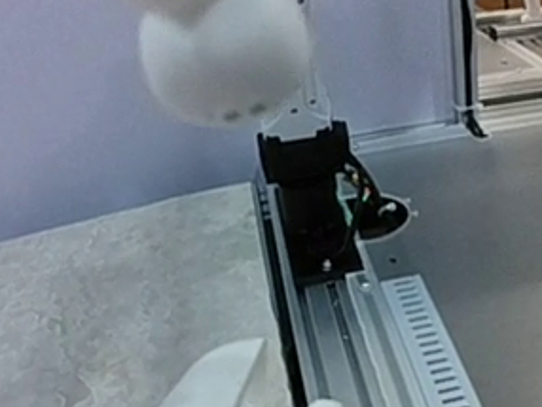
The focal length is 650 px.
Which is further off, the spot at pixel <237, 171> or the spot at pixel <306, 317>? the spot at pixel <237, 171>
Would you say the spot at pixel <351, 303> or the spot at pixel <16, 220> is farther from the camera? the spot at pixel <16, 220>
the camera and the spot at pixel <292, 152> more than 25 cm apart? yes
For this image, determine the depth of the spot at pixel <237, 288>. 63.8 cm
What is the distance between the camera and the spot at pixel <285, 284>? 63.0 cm
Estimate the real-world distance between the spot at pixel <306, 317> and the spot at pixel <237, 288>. 8.8 cm
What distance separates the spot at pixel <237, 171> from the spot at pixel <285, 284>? 29.7 cm
